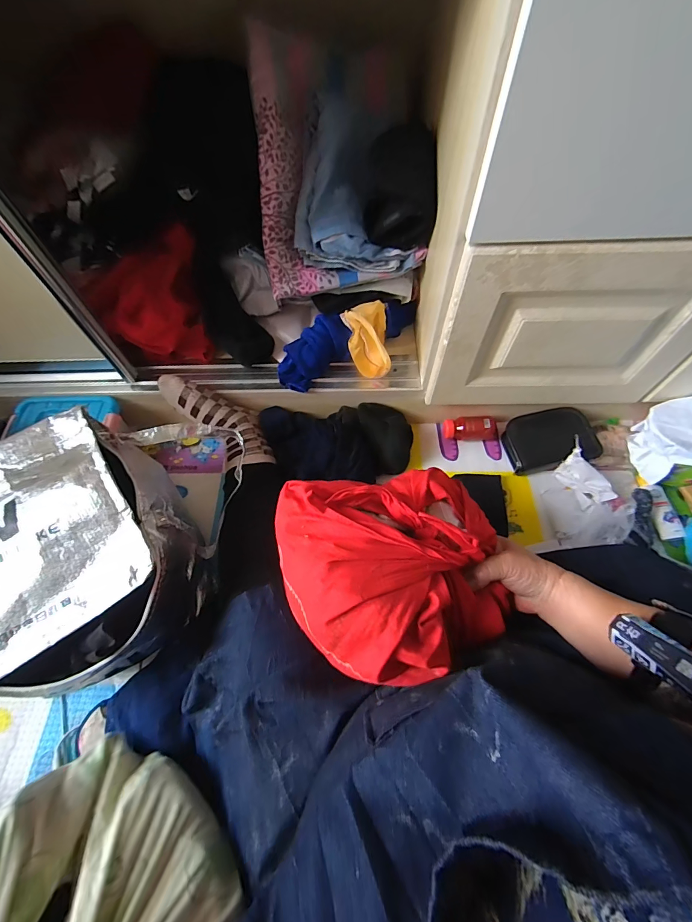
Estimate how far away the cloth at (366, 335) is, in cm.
68.7
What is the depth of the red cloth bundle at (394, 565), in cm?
40.9
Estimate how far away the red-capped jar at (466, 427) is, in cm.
73.2
